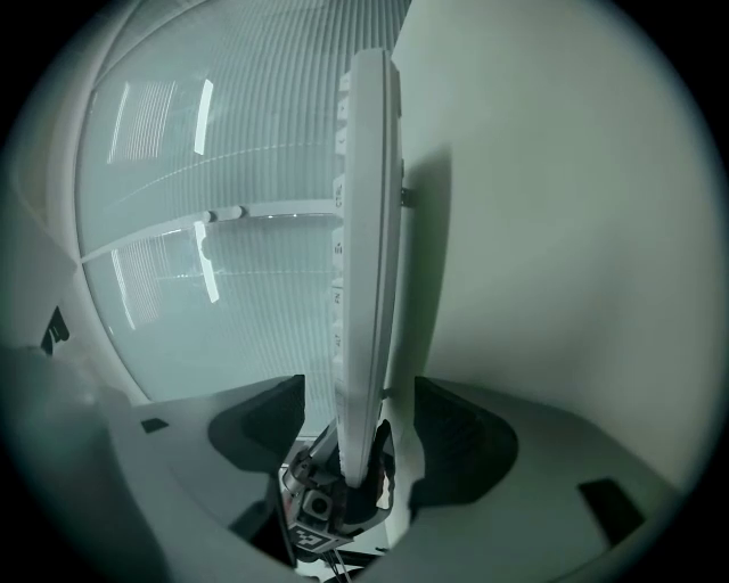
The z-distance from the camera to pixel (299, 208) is 36.7 centimetres.
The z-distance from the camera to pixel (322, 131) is 29.7 centimetres.
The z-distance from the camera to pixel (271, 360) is 52.0 centimetres.
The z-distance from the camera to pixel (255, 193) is 34.1 centimetres.
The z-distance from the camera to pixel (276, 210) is 36.4 centimetres.
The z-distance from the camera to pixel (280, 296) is 45.1 centimetres.
